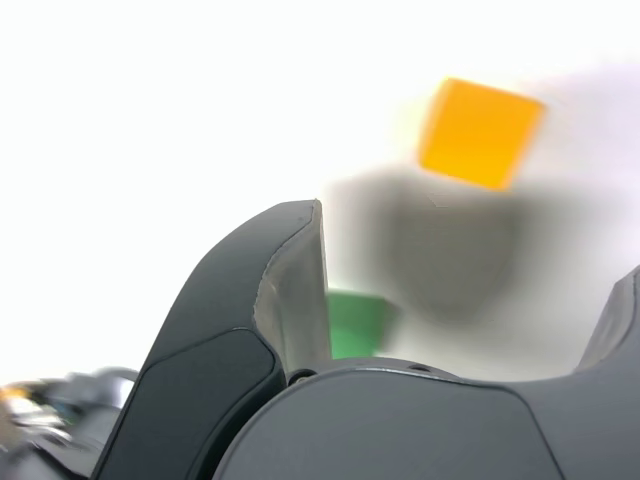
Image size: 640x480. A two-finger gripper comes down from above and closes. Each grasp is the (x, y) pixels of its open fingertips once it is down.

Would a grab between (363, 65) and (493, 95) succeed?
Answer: No

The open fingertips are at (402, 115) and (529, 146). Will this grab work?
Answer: Yes

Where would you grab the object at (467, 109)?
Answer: [[404, 108], [530, 143]]

